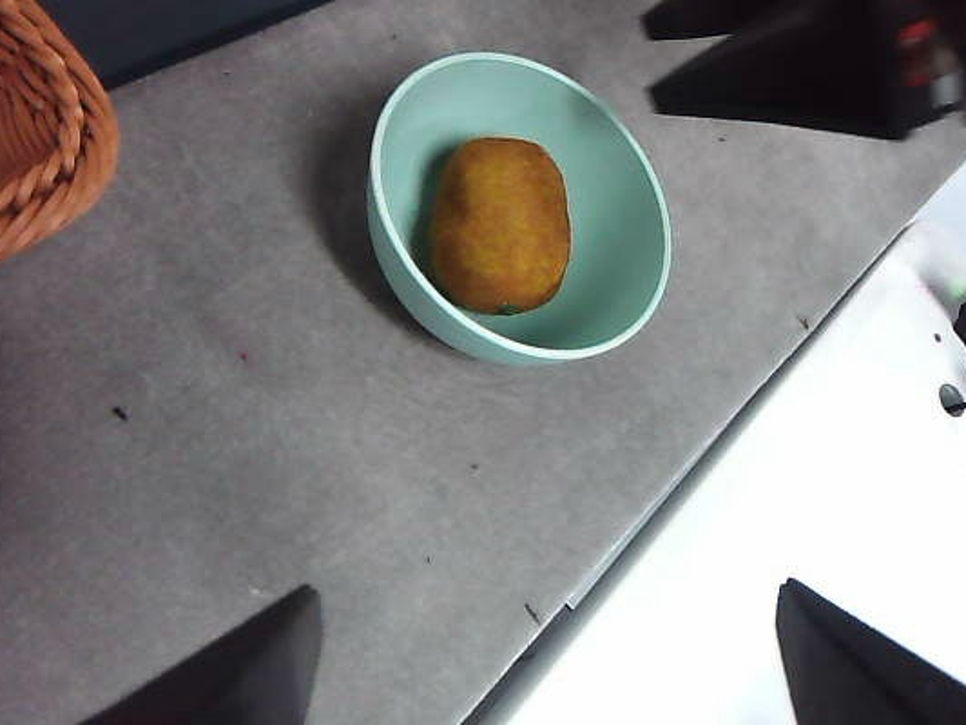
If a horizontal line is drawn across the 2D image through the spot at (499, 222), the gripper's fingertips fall below it.
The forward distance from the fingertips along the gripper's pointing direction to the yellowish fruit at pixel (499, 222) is 8 inches.
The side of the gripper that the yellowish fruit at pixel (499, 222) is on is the left.
